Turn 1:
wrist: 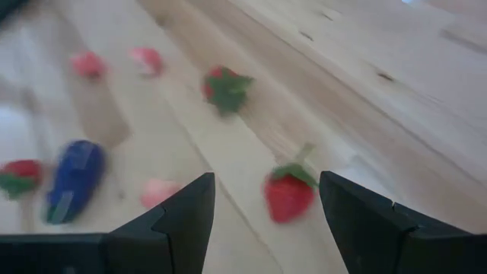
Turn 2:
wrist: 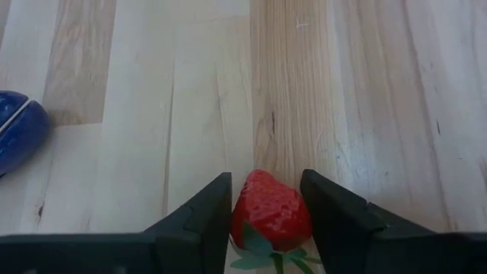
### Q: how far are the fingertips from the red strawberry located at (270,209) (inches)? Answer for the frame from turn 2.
1.0

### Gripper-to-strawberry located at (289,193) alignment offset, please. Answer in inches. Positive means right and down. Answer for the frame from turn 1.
0.6, 1.1

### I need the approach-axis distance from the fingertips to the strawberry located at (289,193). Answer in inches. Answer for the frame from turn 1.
1.3

